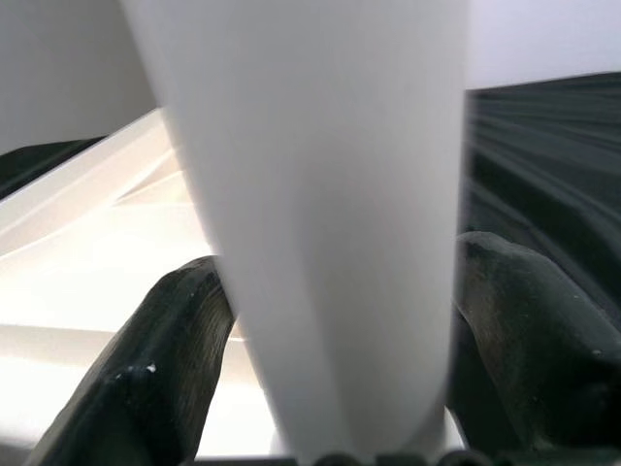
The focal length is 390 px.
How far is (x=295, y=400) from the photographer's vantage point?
7.5 cm

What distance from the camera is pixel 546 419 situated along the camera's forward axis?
6.2cm

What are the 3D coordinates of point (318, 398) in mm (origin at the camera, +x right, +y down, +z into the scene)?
(1, 31, 72)

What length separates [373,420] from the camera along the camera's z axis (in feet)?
0.227

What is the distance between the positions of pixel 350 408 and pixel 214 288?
33 mm

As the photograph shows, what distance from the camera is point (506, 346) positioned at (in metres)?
0.067

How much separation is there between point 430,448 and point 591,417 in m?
0.031

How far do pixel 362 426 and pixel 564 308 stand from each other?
0.039 metres

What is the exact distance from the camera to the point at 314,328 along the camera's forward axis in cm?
6.5

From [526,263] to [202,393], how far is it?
0.199 feet

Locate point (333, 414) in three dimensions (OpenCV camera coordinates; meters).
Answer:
(0.004, 0.034, 0.072)

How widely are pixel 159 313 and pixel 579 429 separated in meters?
0.068

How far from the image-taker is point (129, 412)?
0.190ft

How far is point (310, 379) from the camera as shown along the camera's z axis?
0.071 meters

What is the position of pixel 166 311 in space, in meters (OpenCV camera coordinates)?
(-0.025, 0.014, 0.067)

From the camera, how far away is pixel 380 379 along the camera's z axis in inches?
2.60

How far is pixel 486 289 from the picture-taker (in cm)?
7.2
